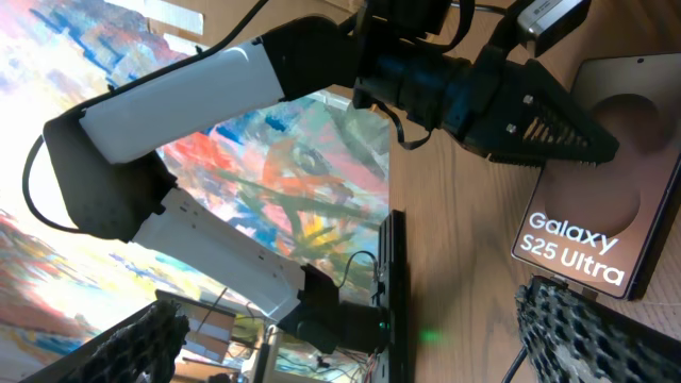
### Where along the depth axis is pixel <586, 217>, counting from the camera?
It's roughly 243 millimetres from the lens.

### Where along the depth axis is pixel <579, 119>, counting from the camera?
It's roughly 215 millimetres from the lens.

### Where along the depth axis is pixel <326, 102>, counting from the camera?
It's roughly 889 millimetres from the lens.

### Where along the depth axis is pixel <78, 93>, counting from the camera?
It's roughly 959 millimetres from the lens.

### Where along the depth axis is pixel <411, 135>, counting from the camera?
It's roughly 682 millimetres from the lens.

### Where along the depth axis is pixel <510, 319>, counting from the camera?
It's roughly 300 millimetres from the lens.

